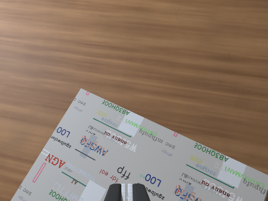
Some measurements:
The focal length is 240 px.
How far is point (x=157, y=112) from me, looking through this camera in millimetres? Use a full sentence.
From the viewpoint of this photo, point (x=157, y=112) is 183 millimetres away.

How far is point (x=208, y=45) from me, looking through this camera in millimetres? Use a full sentence.
From the viewpoint of this photo, point (x=208, y=45) is 201 millimetres away.

How far is point (x=67, y=136) from me, looking through this camera in millimetres? Use a full sentence.
From the viewpoint of this photo, point (x=67, y=136) is 167 millimetres away.

